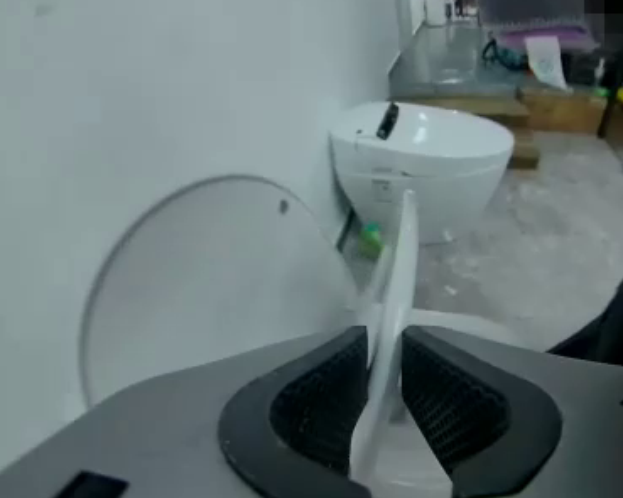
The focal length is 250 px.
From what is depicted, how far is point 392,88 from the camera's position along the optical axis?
156.0 centimetres

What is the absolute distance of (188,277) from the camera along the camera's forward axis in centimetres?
21.5

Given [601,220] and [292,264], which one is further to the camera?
[601,220]

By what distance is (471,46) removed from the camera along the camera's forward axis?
1822 millimetres

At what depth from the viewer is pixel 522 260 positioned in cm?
80.4

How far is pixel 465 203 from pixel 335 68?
73.3 cm

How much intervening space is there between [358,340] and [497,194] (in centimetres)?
131.9

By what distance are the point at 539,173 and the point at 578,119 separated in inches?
28.98

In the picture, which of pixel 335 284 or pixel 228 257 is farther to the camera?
pixel 335 284

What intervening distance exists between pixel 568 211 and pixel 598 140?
957mm

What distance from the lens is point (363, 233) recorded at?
929mm

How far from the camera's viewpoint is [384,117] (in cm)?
79.8

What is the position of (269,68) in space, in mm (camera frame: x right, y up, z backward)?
(-125, 433, -542)

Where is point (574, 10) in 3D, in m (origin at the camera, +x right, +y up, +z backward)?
(0.118, 0.110, -0.044)

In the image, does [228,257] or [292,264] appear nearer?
[228,257]

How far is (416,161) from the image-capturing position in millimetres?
682

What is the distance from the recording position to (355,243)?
1.05 m
